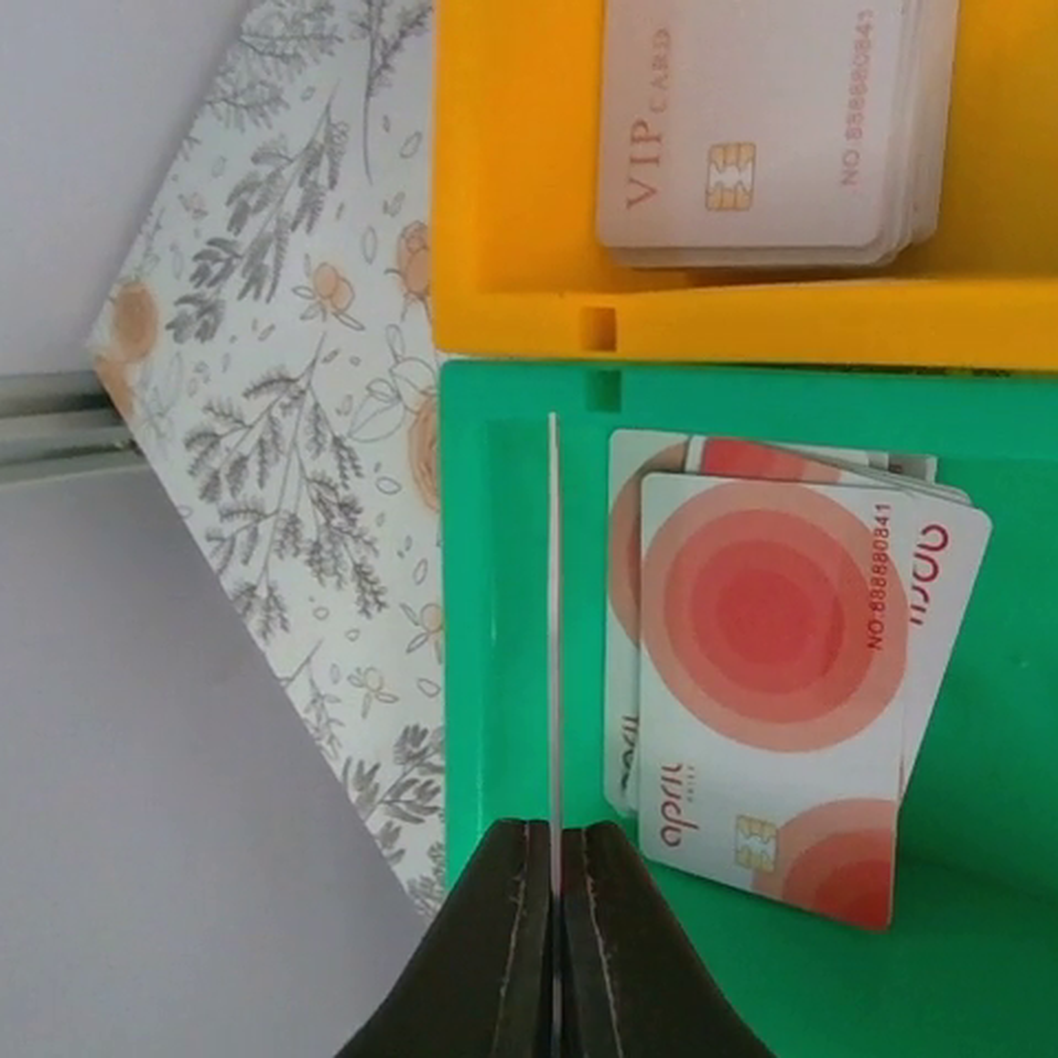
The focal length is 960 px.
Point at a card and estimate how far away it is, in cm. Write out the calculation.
Location: (774, 596)
Edges: (639, 692), (905, 710)
Apparent size = sqrt((905 - 639)**2 + (710 - 692)**2) = 267 px
Real size ~ 5.4 cm
Distance = focal length * real size / apparent size = 960 * 5.4 / 267 = 19.4 cm
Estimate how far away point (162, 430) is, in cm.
35.2
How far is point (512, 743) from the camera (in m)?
0.185
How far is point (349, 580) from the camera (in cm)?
30.8
